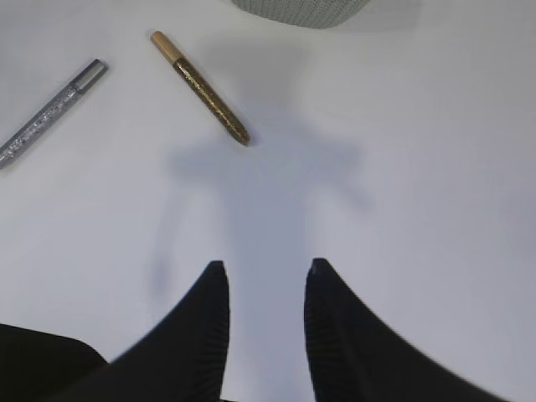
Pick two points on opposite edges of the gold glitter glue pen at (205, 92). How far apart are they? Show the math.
Physical size ≈ 12.9 cm
Edge pixels: (154, 33), (248, 142)
Size in the image = √((248 − 154)² + (142 − 33)²) = 144 px
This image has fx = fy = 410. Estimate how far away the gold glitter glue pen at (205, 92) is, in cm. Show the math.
Depth = focal length × physical size / size in the image = 410 × 12.9 / 144 = 36.7 cm
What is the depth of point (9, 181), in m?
0.352
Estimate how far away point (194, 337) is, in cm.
7.8
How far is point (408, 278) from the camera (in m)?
0.385
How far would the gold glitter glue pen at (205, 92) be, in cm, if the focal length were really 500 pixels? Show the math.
Depth = focal length × physical size / size in the image = 500 × 12.9 / 144 = 44.8 cm
